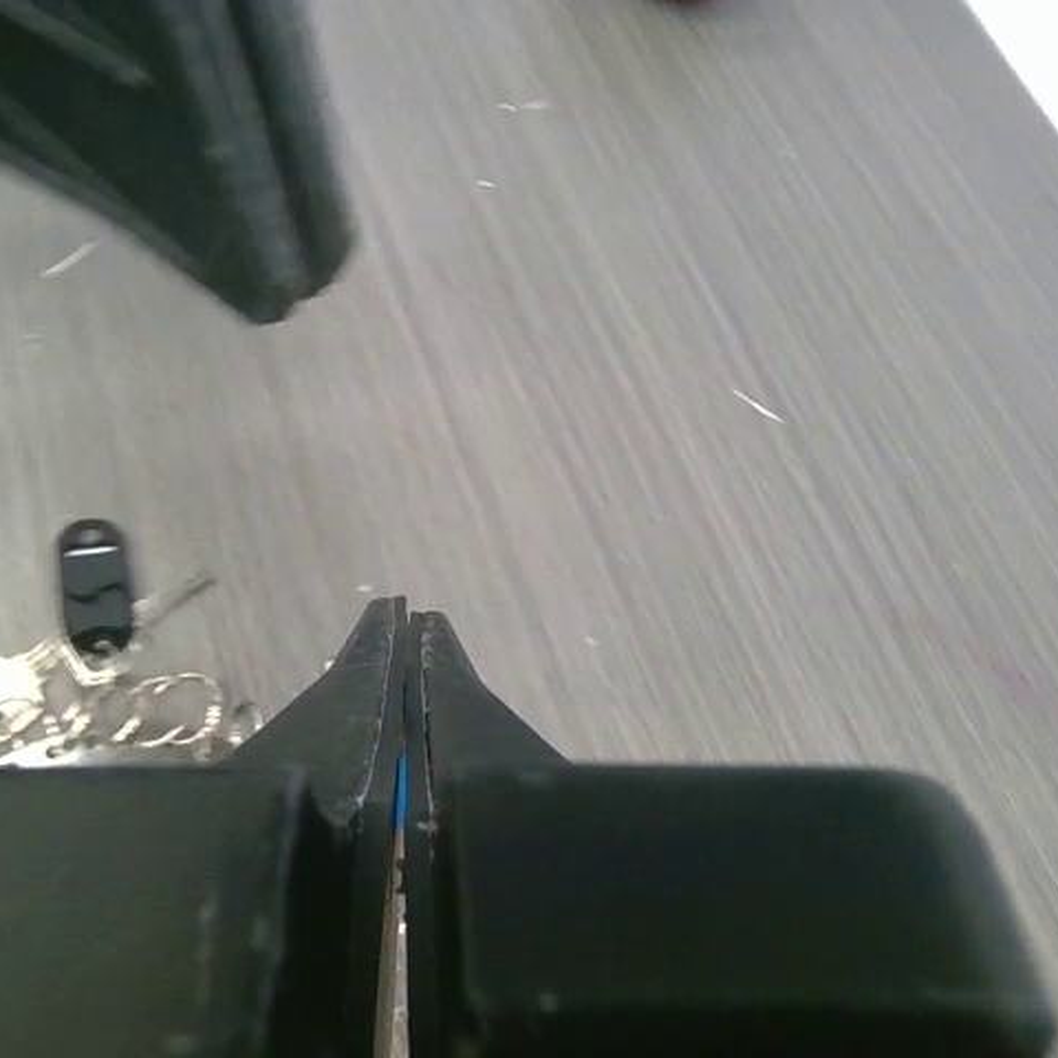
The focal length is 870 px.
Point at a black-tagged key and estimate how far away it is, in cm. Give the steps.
Position in the image: (95, 571)
Edge pixels: (93, 518), (100, 655)
Size in pixels = sqrt((100 - 93)^2 + (655 - 518)^2) = 137 px
Real size: about 4.6 cm
Depth = focal length * real size / size in pixels = 870 * 4.6 / 137 = 29.2 cm
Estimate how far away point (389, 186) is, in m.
0.38
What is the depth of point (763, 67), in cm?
48.9
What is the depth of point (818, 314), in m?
0.42
